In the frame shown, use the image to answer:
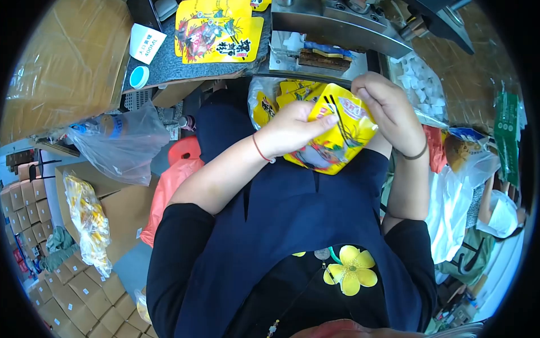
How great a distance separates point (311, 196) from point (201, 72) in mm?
338

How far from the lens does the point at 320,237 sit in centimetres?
23.6

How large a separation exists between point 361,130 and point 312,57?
0.540 ft

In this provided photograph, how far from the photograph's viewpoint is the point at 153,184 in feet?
3.47

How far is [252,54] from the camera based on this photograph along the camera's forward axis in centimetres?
29.5

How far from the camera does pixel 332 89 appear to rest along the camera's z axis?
0.722 feet

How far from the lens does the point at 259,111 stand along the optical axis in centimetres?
43.9

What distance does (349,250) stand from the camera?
0.22m

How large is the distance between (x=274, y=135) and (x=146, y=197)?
1.13 m

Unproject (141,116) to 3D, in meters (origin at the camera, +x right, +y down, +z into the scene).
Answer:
(-0.533, -0.219, 0.562)

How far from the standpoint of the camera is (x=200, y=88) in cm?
87.3

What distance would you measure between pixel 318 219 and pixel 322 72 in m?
0.28

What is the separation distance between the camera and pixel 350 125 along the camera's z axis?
0.813 ft

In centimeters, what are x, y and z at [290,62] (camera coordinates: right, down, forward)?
(4.4, -21.7, 31.0)

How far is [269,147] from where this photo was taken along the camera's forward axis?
0.846 ft

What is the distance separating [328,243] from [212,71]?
0.39 metres

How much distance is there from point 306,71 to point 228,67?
16.1 centimetres

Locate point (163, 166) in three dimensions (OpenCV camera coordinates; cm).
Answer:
(-79.1, -2.2, 113.2)
